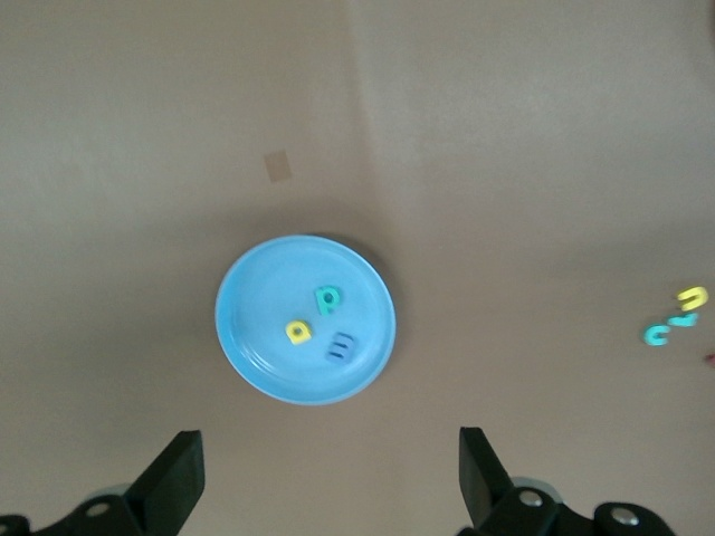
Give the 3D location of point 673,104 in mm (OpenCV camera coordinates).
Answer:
(309, -167, 425)

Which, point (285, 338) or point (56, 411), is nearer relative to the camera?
point (285, 338)

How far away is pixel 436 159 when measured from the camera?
0.447 m

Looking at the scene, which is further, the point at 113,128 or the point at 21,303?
the point at 21,303

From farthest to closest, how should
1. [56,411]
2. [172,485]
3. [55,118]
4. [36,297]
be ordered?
[56,411] > [36,297] > [55,118] > [172,485]

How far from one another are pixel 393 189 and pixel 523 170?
0.444 ft

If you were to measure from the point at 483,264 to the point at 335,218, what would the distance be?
0.169 meters

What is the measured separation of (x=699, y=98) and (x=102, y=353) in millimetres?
707

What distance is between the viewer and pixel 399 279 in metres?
0.483

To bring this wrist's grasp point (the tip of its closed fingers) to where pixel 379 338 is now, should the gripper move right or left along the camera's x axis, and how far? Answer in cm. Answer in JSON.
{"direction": "right", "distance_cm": 3.1}

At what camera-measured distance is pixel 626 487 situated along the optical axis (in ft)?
1.803

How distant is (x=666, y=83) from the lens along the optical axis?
0.420m

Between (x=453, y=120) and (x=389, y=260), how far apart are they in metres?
0.159

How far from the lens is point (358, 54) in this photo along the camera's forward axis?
1.383 feet

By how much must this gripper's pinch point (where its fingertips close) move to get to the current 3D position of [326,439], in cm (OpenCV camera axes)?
(-3.3, 14.8, 38.0)

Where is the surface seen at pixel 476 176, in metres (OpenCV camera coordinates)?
(0.120, -0.100, 0.450)

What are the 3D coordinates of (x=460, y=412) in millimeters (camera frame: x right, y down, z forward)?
(122, 171, 527)

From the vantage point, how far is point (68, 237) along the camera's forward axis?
1.582ft

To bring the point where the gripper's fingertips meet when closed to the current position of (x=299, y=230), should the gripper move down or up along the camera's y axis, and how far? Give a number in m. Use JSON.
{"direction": "up", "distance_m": 0.108}

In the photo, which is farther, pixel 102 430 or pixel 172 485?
pixel 102 430

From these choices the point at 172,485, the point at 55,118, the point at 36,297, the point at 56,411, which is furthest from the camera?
the point at 56,411

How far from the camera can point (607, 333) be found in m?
0.493

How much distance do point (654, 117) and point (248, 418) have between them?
1.837 ft

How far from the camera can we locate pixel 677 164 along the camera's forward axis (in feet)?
1.443

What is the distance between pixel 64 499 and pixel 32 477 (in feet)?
0.166

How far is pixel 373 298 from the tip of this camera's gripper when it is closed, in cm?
31.9

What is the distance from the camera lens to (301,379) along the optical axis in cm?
51.2
